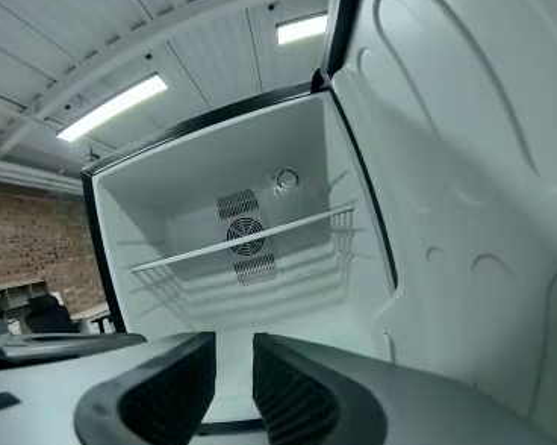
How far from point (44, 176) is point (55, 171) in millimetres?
336

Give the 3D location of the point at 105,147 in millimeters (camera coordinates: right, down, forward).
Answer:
(-2356, -1057, 2499)

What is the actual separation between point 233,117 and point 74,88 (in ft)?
6.823

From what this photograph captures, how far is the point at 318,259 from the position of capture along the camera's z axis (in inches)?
19.07

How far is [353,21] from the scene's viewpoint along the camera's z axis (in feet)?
0.516

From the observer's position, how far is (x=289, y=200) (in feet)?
1.606

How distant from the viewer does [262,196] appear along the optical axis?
49.0 cm

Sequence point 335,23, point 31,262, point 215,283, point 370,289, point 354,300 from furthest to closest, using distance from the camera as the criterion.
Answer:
point 31,262, point 215,283, point 354,300, point 370,289, point 335,23

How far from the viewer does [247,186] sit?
489 millimetres

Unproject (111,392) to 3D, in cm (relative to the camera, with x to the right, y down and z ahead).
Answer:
(-4.4, 4.8, 4.4)

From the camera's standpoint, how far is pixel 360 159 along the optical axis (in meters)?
0.271

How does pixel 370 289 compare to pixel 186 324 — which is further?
pixel 186 324

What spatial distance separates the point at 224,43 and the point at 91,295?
361.2cm

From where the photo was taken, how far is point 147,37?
1209 mm

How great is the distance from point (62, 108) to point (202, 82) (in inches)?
59.88

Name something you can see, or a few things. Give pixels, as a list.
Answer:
- shelf (215, 247)

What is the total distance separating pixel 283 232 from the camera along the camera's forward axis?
48.2 cm

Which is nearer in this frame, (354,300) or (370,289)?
(370,289)
